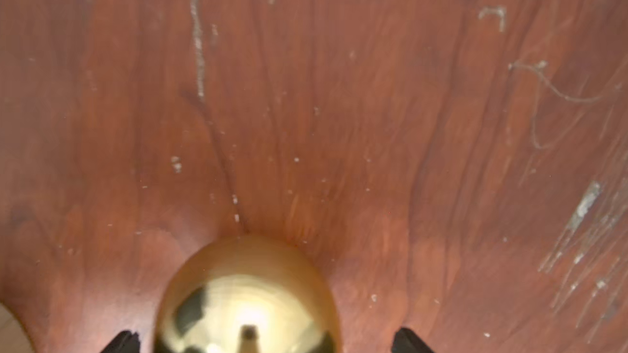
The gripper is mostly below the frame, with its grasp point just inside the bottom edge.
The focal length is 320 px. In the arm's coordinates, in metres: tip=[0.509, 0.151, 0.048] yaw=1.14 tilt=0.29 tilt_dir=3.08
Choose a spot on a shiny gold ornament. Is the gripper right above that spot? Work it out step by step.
Shiny gold ornament: pixel (245, 325)
Going straight down, the gripper lands at: (269, 350)
Error right in the image ≈ -0.005 m
Error up in the image ≈ 0.012 m
Image right, in the arm's axes = (cos(yaw), sin(yaw)) = (cos(1.14), sin(1.14)) = (0.418, 0.909)
Image up, in the arm's axes = (-sin(yaw), cos(yaw)) = (-0.909, 0.418)
Move = error right × image right + error up × image up = -0.005 × (0.418, 0.909) + 0.012 × (-0.909, 0.418) = (-0.013, 0.000) m
Goal = tip + move = (0.509, 0.151) + (-0.013, 0.000) = (0.496, 0.151) m
Distance to move = √((-0.013)² + 0.000²) = 0.013 m
Lined up (within 0.02 m)? 0.013 < 0.02, so yes
